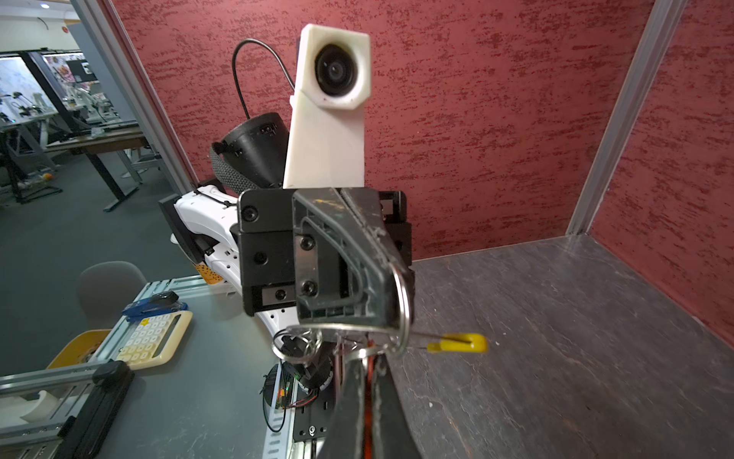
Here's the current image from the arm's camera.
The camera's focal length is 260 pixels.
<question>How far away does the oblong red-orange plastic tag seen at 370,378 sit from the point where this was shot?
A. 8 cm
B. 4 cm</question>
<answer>A.</answer>
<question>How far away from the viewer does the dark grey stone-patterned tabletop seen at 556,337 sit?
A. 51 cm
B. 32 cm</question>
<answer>A.</answer>
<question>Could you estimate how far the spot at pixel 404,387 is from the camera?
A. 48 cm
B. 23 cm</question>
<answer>A.</answer>
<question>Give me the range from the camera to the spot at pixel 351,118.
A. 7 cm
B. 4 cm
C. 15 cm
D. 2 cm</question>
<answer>C.</answer>
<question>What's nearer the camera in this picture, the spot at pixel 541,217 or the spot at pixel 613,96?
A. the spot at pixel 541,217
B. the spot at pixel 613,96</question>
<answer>B.</answer>
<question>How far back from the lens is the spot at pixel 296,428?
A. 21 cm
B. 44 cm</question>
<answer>B.</answer>
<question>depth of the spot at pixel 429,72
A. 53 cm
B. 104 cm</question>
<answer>A.</answer>
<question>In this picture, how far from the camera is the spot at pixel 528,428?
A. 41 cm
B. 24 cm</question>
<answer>A.</answer>
